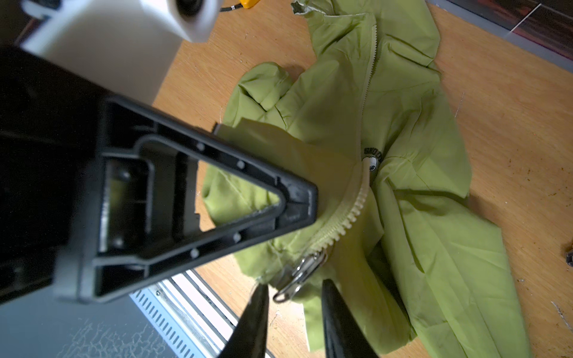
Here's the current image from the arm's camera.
farther one between the surface at (504, 184) and the surface at (456, 338):
the surface at (504, 184)
shallower of the surface at (127, 202) and the surface at (184, 31):
the surface at (127, 202)
camera range to the surface at (219, 319):
39.2 centimetres
the surface at (193, 79) depth:
47.5 centimetres
estimated depth of the surface at (153, 26):
8.8 centimetres
